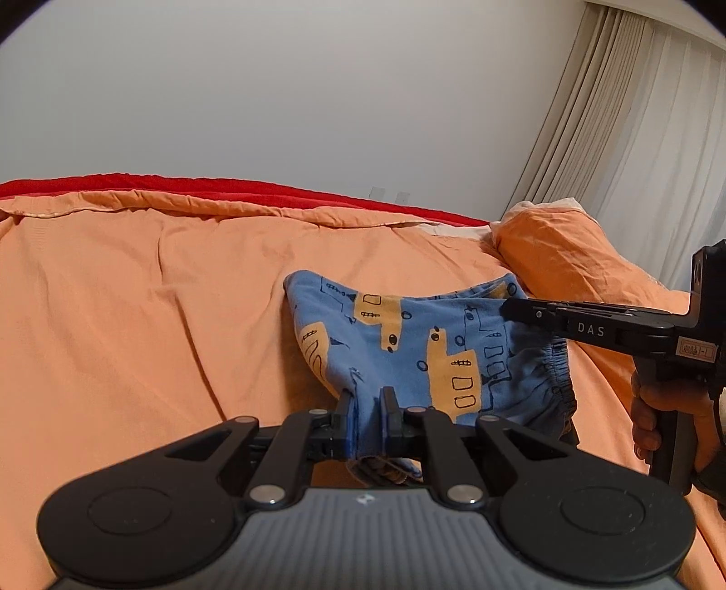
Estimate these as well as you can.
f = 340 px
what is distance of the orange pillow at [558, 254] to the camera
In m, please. Roughly 0.482 metres from the viewpoint.
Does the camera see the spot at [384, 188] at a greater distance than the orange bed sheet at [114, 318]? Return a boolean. True
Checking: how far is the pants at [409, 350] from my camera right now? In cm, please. Close to 24.3 centimetres.
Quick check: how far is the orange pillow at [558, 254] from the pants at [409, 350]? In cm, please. It's about 38.8 centimetres.
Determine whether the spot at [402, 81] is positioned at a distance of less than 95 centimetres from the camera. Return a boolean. False
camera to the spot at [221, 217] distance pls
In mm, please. 379 millimetres from the camera.
